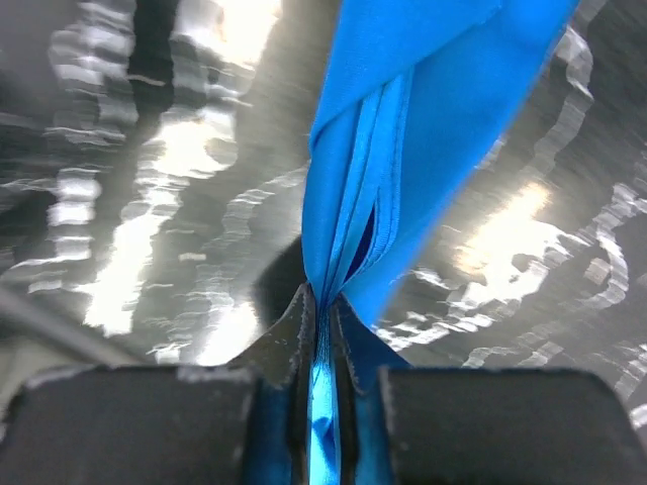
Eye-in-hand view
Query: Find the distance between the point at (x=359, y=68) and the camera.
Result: I'd estimate 120 millimetres.
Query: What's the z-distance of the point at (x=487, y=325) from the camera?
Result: I'd say 205 millimetres.
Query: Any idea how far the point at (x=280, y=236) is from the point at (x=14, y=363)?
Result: It's about 208 millimetres.
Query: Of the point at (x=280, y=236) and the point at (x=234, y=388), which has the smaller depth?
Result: Closer: the point at (x=234, y=388)
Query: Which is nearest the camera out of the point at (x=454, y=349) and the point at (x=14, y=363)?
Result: Looks like the point at (x=454, y=349).
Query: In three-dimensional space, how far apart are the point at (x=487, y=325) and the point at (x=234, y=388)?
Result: About 195 millimetres.
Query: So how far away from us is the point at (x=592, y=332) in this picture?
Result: About 201 millimetres from the camera.
